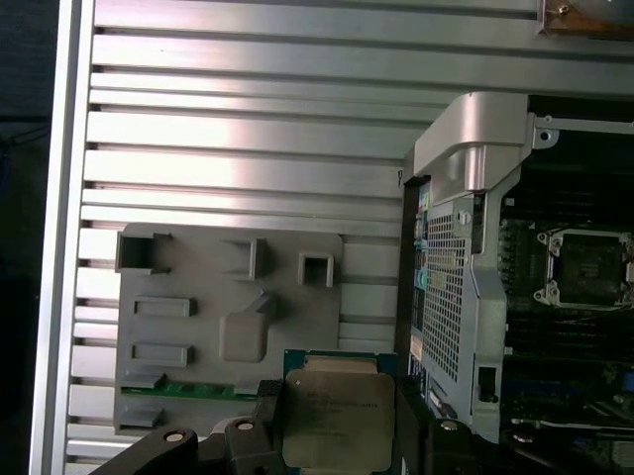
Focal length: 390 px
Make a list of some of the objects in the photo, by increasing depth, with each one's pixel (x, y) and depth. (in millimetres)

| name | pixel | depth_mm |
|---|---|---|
| computer motherboard | [564, 236] | 369 |
| gray plastic tray | [207, 315] | 388 |

